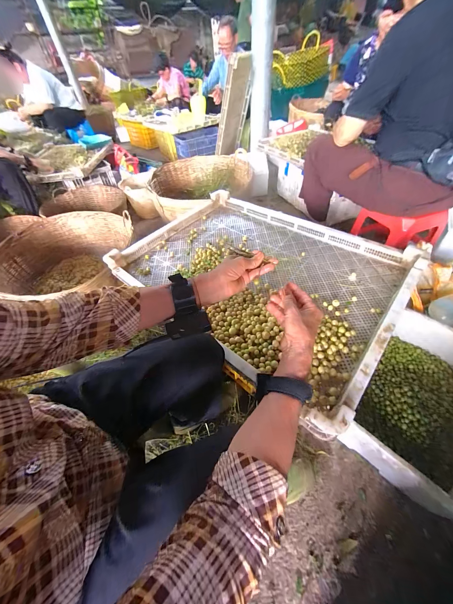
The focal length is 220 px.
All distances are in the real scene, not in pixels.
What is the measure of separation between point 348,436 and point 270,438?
0.48 meters

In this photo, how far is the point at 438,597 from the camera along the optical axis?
46.8cm

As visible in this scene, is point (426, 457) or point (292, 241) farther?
point (292, 241)

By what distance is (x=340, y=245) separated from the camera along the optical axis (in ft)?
2.53

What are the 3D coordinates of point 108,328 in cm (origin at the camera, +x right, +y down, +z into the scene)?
(-16.9, 3.8, 32.0)

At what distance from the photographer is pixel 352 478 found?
64.8 cm

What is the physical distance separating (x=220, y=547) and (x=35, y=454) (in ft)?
0.68

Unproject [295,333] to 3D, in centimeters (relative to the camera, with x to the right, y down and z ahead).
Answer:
(10.7, 5.0, 34.5)

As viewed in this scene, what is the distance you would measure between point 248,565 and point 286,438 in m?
0.11

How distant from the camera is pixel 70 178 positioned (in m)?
1.63

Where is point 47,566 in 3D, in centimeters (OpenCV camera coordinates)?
(-14.7, 21.6, 18.2)

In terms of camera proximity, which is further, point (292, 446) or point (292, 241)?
point (292, 241)

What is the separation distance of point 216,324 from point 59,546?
0.45m

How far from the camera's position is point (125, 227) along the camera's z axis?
1.17 metres

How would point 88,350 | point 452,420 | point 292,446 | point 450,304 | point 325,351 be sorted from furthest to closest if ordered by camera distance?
1. point 450,304
2. point 452,420
3. point 325,351
4. point 88,350
5. point 292,446

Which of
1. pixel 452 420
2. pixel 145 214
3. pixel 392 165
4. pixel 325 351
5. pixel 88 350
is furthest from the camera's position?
pixel 145 214

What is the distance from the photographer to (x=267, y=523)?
0.681ft

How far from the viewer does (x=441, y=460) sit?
1.792ft

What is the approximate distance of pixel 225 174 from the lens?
1.51m

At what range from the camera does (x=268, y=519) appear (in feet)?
0.69

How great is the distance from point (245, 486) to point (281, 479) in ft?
0.13

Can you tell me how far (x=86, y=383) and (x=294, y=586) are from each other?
70.8 centimetres

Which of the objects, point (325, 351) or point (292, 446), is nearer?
point (292, 446)
